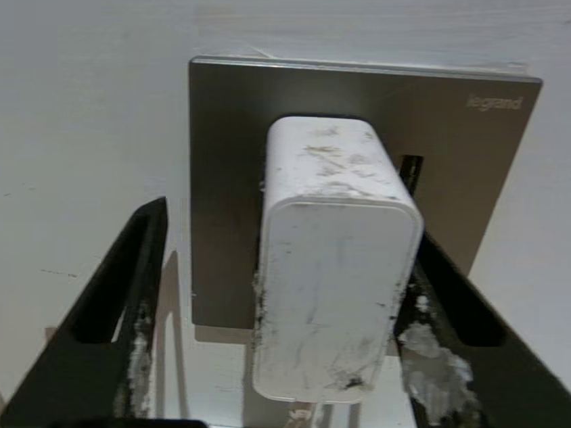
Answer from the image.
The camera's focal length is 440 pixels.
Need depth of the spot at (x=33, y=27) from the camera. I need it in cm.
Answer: It's about 11.4 cm away.
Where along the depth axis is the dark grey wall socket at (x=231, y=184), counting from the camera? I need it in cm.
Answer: It's about 12.8 cm away.
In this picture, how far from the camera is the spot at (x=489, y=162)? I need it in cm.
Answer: Somewhere near 12.8 cm.
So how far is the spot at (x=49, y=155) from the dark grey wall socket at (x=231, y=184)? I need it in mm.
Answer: Best guess: 59 mm.
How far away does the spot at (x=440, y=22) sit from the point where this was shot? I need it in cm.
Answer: Around 11.9 cm.
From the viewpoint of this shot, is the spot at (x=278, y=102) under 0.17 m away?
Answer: yes
